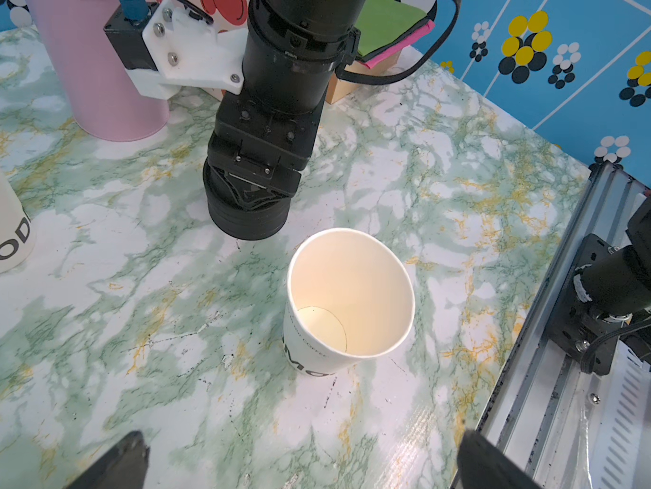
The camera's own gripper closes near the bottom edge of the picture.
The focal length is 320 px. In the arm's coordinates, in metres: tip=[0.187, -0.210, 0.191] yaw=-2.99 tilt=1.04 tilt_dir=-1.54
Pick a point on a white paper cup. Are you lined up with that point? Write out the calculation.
White paper cup: at (336, 311)
Spot straight below the gripper: (251, 467)
Offset right in the image: about 0.072 m
Offset up in the image: about 0.121 m
Image right, in the arm's axes = (cos(yaw), sin(yaw)) = (cos(-2.99), sin(-2.99)) = (-0.989, -0.151)
Image up, in the arm's axes = (-sin(yaw), cos(yaw)) = (0.151, -0.989)
Move = offset right * image right + offset up * image up = 0.072 * (-0.989, -0.151) + 0.121 * (0.151, -0.989) = (-0.053, -0.131) m
New position = tip + move = (0.187, -0.210) + (-0.053, -0.131) = (0.134, -0.341) m
Distance to move = sqrt((-0.053)^2 + (-0.131)^2) = 0.141 m
Lined up (within 0.02 m)? 0.141 >= 0.02, so no
